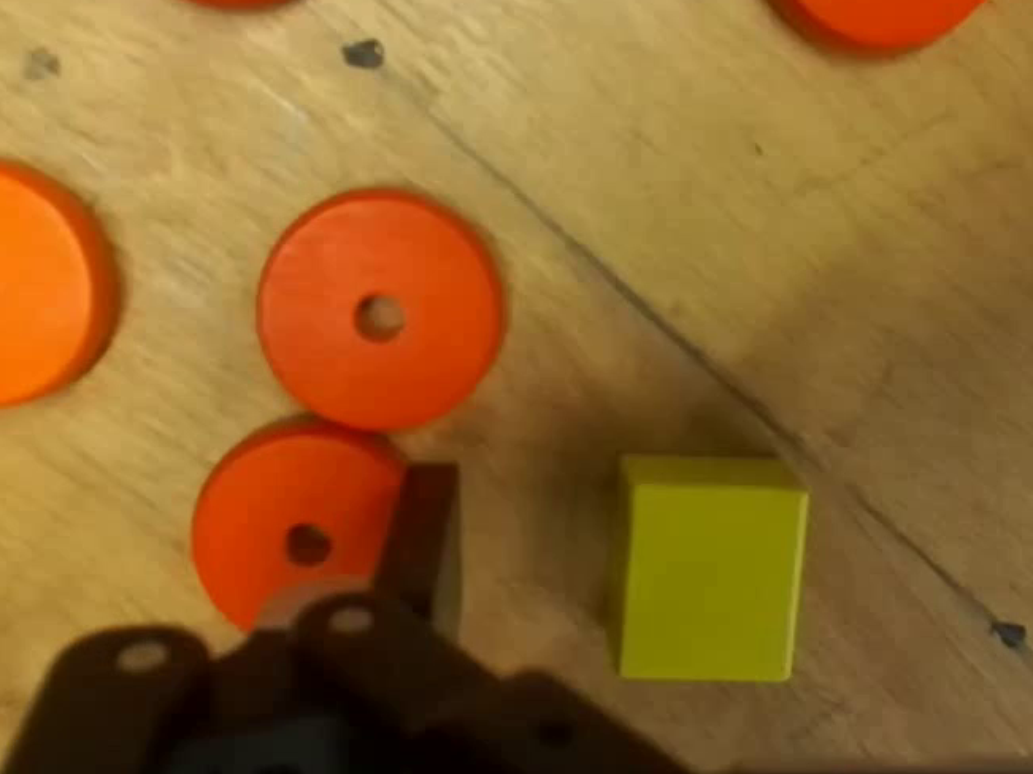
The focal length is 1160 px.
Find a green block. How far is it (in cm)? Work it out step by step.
Position in the image: (711, 506)
Edge pixels: (709, 678), (715, 458)
Apparent size = √((715 − 709)² + (678 − 458)²) = 220 px
Physical size ≈ 3.4 cm
Depth = focal length × physical size ÷ apparent size = 1160 × 3.4 ÷ 220 = 17.9 cm
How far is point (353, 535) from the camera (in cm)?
17.8
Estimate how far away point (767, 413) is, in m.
0.188
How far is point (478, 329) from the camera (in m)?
0.173
